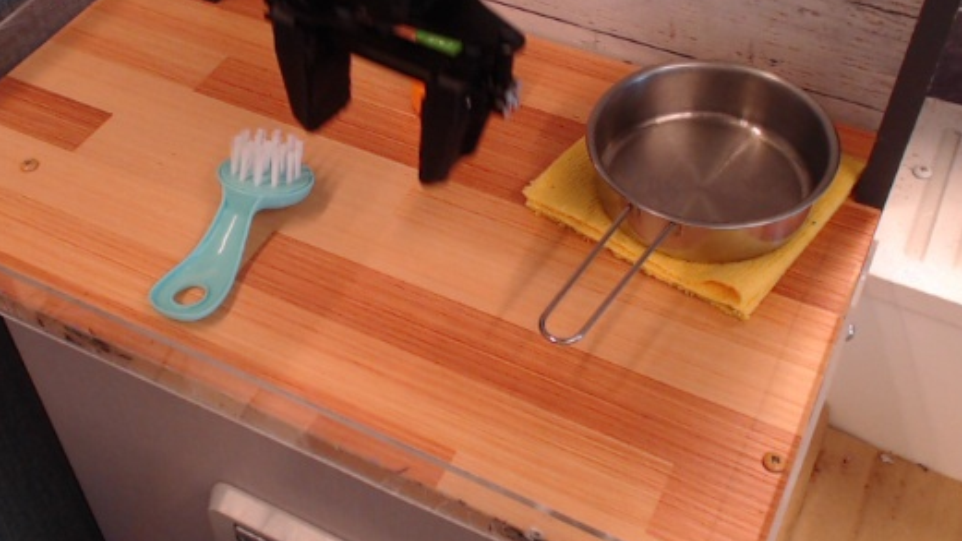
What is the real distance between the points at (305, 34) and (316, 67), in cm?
1.9
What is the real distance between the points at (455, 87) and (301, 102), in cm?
7.2
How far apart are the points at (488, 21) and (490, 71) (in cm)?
1.8
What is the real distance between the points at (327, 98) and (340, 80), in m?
0.009
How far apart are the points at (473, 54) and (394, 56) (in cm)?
3.0
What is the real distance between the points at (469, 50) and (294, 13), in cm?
6.4
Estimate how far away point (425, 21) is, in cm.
36.4
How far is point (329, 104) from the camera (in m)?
0.428
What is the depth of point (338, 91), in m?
0.430
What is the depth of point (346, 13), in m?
0.397
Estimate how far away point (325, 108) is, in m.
0.426
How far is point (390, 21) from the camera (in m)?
0.367
